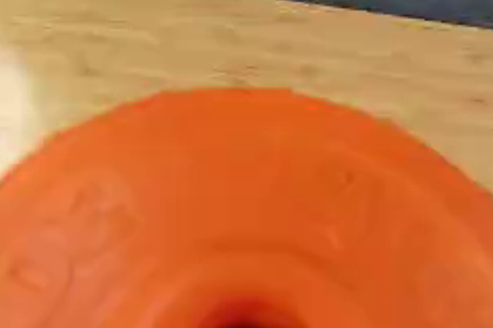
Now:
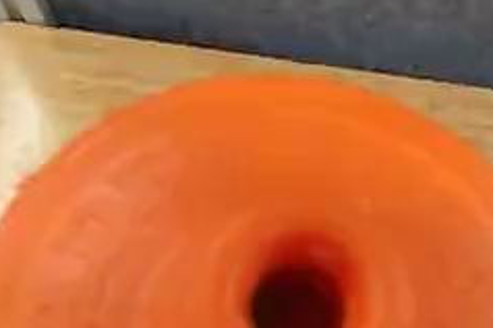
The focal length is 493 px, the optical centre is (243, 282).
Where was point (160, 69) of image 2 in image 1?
[141, 12]
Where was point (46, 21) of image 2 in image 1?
out of view
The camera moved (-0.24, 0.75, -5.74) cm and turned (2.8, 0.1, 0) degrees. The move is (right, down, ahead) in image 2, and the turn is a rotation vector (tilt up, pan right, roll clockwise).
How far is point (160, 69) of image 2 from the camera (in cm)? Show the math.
In image 1: (141, 12)
Lens distortion: small
With the camera's turn undone = (141, 12) rotated by (-2.8, -0.1, 0) degrees = (143, 42)
Parallax in y = 42 - 69 = -27 px
Pixels from centre = 42 - 282 = -240 px
Depth = (focal length × move down - pixels from centre × move ahead) / parallax = (493 × 0.75 - (-240) × (-5.74)) / (-27) = (369.75 - 1377.6) / (-27) = -1007.85 / (-27) = 37.3 cm
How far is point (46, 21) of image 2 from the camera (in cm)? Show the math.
In image 1: out of view, so can't triangulate
Depth by eye ≈ 39.5 cm
